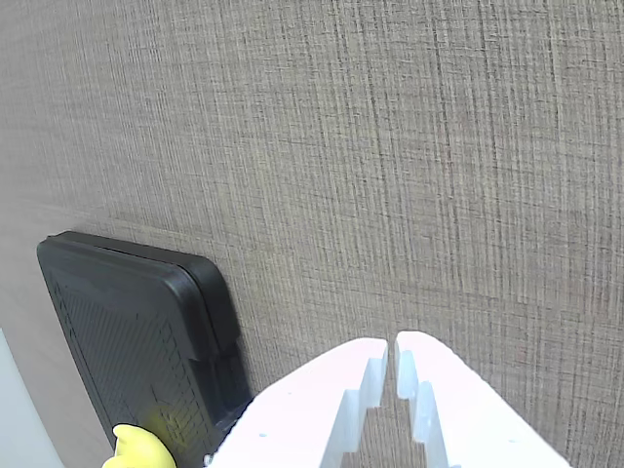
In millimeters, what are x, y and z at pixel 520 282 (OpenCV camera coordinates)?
(40, 12, 120)

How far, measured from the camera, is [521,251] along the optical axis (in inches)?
4.64

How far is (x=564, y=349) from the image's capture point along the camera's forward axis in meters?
0.122

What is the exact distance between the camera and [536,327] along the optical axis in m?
0.123

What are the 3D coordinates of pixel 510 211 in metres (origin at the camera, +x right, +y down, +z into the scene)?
(0.035, -0.004, 0.115)

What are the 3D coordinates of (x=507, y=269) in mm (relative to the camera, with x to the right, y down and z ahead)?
(36, 9, 120)

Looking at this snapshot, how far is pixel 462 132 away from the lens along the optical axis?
113mm

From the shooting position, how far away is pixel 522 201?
114mm

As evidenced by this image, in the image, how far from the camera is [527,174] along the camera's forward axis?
113 millimetres

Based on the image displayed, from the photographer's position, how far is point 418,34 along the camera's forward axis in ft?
0.360

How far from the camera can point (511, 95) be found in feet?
0.348

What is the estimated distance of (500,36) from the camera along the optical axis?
0.332 ft
